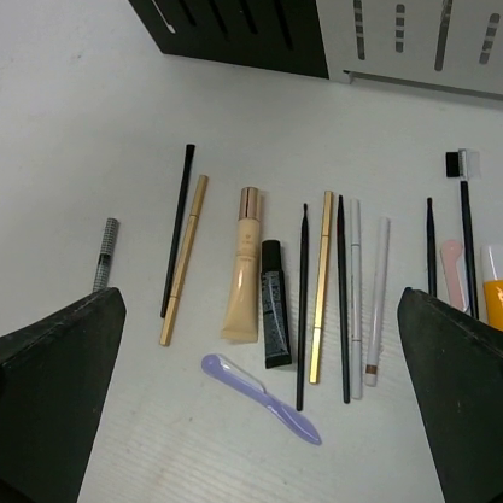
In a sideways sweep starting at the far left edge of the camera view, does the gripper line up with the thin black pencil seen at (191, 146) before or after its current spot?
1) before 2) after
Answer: 1
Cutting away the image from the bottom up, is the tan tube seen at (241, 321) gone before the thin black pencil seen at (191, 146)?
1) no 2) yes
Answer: 2
